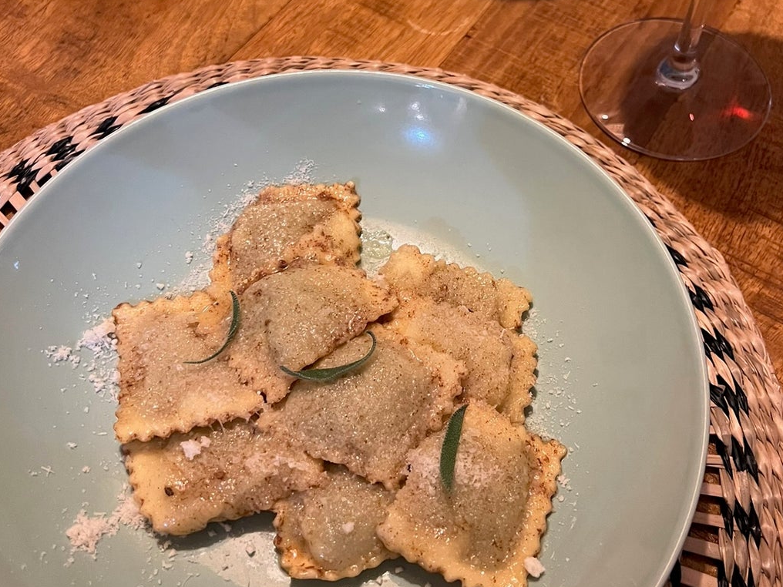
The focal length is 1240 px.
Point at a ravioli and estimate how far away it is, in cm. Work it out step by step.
Position in the image: (215, 474)
Opposite edges: (131, 484), (321, 464)
Apparent size = √((321 − 131)² + (484 − 464)²) = 191 px
Actual size ≈ 6.1 cm
Distance from the camera = focal length × actual size ÷ apparent size = 1240 × 6.1 ÷ 191 = 39.6 cm
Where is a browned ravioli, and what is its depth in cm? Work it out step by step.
Position in the image: (176, 369)
Opposite edges: (153, 300), (194, 427)
Apparent size = √((194 − 153)² + (427 − 300)²) = 133 px
Actual size ≈ 4.5 cm
Distance from the camera = focal length × actual size ÷ apparent size = 1240 × 4.5 ÷ 133 = 42.0 cm
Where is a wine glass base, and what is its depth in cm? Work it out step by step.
Position in the image: (671, 109)
Opposite edges: (580, 72), (767, 114)
Apparent size = √((767 − 580)² + (114 − 72)²) = 192 px
Actual size ≈ 8.5 cm
Distance from the camera = focal length × actual size ÷ apparent size = 1240 × 8.5 ÷ 192 = 54.9 cm
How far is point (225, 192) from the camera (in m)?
0.471
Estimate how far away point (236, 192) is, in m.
0.472
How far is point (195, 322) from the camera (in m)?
0.433
